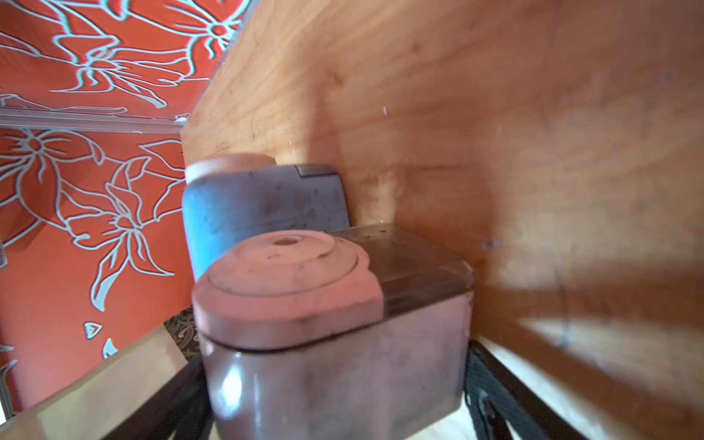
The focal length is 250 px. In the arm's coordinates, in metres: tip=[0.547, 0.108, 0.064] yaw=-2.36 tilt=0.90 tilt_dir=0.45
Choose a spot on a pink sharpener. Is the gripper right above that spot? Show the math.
Pink sharpener: at (331, 304)
Going straight down, the gripper lands at: (416, 312)
Offset right in the image ≈ 0.017 m (as if seen from straight overhead; perspective puts the point's pixel left of the landing spot)
Offset up in the image ≈ 0.035 m
Image right, in the arm's axes = (cos(yaw), sin(yaw)) = (cos(-2.36), sin(-2.36)) = (-0.710, -0.704)
Image up, in the arm's axes = (-sin(yaw), cos(yaw)) = (0.704, -0.710)
Move = offset right · image right + offset up · image up = 0.017 · (-0.710, -0.704) + 0.035 · (0.704, -0.710) = (0.013, -0.037) m
Goal = tip + move = (0.547, 0.108) + (0.013, -0.037) = (0.560, 0.071) m
Length of the move = √(0.013² + (-0.037)²) = 0.039 m
Lined up (within 0.02 m)? 0.039 ≥ 0.02, so no
